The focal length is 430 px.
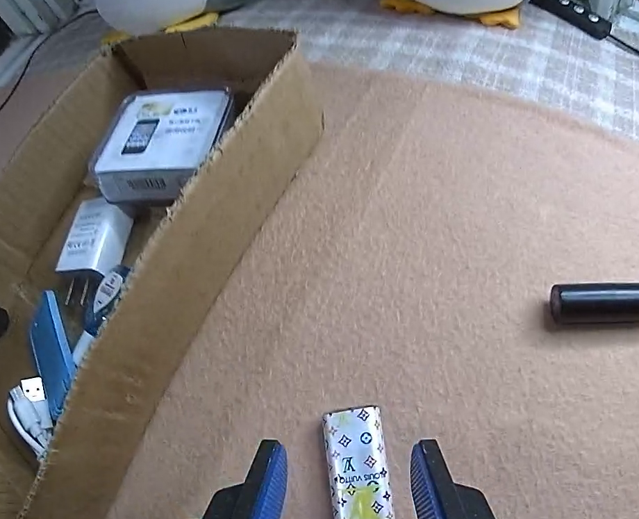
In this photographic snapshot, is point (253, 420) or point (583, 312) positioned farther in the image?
point (253, 420)

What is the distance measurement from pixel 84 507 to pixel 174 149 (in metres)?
0.17

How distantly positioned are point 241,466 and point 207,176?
0.12m

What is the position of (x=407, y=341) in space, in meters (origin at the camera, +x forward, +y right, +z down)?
(0.173, 0.036, 0.034)

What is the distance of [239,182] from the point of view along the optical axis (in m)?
0.18

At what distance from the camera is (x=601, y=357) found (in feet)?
0.49

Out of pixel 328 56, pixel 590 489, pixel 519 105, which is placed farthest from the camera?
pixel 328 56

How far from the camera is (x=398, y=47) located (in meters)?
0.27

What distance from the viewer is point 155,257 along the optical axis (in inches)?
5.75

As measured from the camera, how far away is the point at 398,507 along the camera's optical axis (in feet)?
0.47

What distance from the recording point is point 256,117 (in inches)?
6.64

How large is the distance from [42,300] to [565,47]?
1.222 feet

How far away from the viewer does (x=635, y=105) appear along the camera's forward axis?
0.21 meters

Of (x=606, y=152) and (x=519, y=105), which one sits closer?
(x=606, y=152)

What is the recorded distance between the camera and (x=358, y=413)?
0.15 meters

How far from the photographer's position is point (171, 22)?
345 mm

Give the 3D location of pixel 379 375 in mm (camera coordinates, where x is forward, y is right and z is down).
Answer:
(169, 24, 47)

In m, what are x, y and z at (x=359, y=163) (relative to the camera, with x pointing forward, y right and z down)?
(0.222, 0.020, -0.051)

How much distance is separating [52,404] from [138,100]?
0.18 m

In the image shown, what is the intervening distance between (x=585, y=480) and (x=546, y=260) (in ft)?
0.32

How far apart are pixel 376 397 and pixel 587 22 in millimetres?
314

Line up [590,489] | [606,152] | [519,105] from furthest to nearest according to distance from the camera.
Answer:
[519,105]
[606,152]
[590,489]
